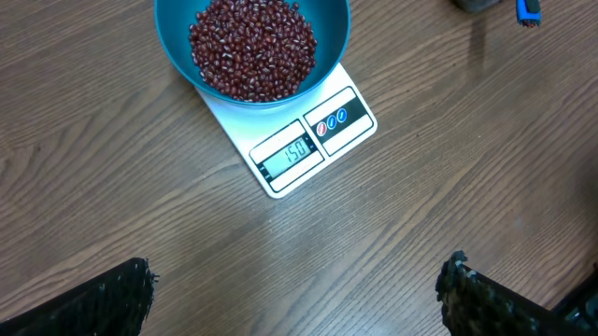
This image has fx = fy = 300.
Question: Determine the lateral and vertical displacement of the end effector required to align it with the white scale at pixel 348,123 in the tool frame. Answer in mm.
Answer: It's 55 mm right and 34 mm down.

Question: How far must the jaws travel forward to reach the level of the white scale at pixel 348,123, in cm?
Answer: Roughly 26.4 cm.

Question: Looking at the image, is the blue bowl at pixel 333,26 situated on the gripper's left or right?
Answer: My answer: right.

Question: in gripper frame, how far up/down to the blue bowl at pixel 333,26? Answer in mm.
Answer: Go 67 mm up.

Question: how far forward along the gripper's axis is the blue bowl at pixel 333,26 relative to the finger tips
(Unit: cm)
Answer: 25.6 cm forward.

